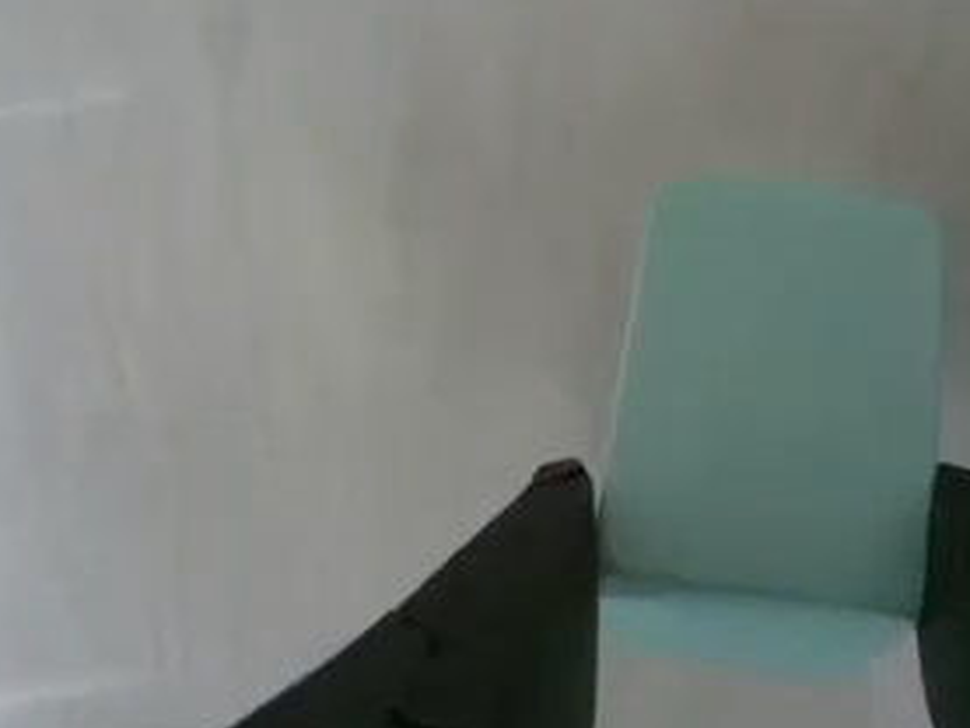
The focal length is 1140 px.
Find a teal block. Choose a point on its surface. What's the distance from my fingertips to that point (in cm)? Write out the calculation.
Where the fingertips would meet: pixel (760, 517), depth ≈ 11.0 cm
Teal block: pixel (772, 393), depth ≈ 10.0 cm
Forward = object depth - fingertip depth = 10.0 - 11.0 = -1.0 cm
Right of the fingertips ≈ 0.0 cm
Down from the fingertips ≈ -1.3 cm
Straight-line distance = sqrt(forward^2 + right^2 + down^2) = sqrt((-1.0)^2 + 0.0^2 + (-1.3)^2) = 1.6 cm
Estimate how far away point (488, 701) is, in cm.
6.3
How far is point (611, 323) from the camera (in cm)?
15.6
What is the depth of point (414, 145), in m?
0.152
